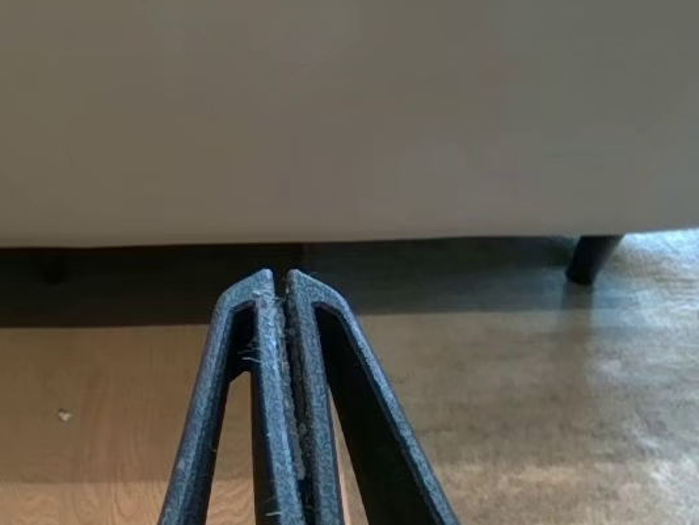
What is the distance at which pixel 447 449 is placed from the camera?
0.908 metres

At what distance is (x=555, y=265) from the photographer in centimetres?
112.8

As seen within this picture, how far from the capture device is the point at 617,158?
891 millimetres

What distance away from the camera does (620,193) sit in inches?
36.55

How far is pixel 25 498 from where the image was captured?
805mm

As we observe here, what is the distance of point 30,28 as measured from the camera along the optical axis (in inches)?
26.72

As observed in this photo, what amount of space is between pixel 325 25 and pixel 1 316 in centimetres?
51.8

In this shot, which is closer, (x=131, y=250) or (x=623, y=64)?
(x=623, y=64)

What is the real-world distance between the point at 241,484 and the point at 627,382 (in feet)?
1.492

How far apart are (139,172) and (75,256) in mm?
291

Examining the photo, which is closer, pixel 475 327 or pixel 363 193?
pixel 363 193

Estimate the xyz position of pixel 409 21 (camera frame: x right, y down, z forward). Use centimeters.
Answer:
(4.5, -19.5, 74.3)

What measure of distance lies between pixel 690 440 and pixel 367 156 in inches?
18.37

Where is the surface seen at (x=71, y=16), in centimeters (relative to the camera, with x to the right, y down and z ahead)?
(-22.3, -19.6, 67.9)

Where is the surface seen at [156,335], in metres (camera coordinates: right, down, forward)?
(-0.225, 0.085, 0.974)

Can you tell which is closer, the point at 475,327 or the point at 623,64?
the point at 623,64

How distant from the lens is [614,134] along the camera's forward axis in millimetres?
871

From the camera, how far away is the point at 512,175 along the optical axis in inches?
34.82

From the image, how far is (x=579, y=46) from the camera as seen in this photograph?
31.09 inches

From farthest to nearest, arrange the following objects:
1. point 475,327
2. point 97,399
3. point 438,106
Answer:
point 475,327 > point 97,399 > point 438,106

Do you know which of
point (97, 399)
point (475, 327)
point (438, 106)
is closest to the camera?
point (438, 106)

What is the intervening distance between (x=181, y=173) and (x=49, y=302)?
297 millimetres

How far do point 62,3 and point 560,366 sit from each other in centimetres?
65.9
